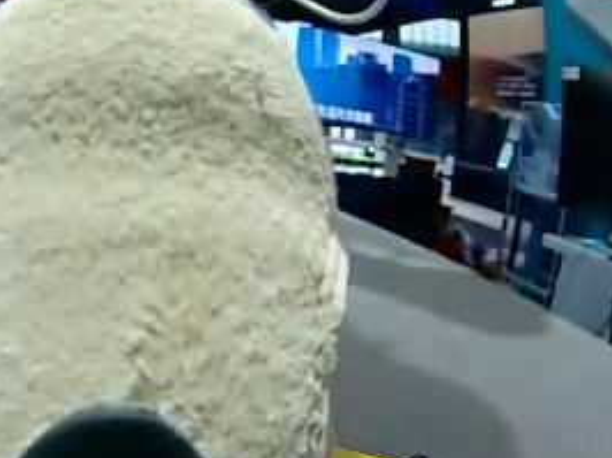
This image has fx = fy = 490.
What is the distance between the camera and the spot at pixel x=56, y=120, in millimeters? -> Approximately 59 millimeters
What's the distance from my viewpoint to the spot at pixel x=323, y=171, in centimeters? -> Approximately 8.0 centimeters
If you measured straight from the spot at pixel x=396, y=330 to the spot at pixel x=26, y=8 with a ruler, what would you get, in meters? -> Approximately 0.267 meters
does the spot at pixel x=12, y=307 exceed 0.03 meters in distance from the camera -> Yes
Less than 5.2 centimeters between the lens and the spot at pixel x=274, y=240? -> No
